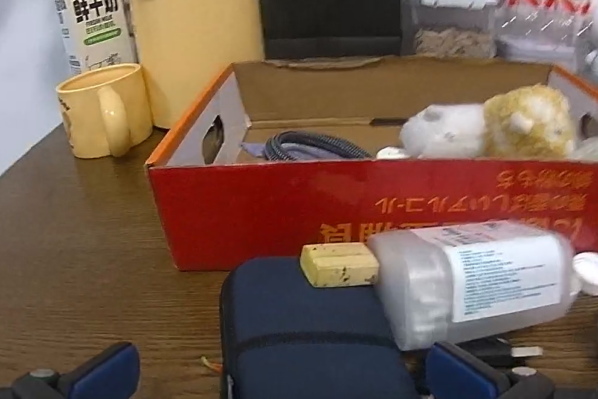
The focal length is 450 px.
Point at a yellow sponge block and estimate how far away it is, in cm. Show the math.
Position in the image: (345, 262)
Opposite edges: (301, 267), (378, 263)
Size in pixels = sqrt((378 - 301)^2 + (267 - 263)^2) = 77 px
Physical size ≈ 3.5 cm
Depth = focal length * physical size / size in pixels = 450 * 3.5 / 77 = 20.5 cm
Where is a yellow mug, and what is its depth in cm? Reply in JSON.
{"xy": [107, 118], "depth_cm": 37.7}
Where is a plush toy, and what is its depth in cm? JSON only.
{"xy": [527, 120], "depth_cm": 25.0}
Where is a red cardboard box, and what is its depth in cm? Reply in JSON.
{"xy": [231, 208], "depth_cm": 23.4}
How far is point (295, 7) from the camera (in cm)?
51.8
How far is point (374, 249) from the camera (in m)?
0.20
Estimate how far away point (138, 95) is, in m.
0.43
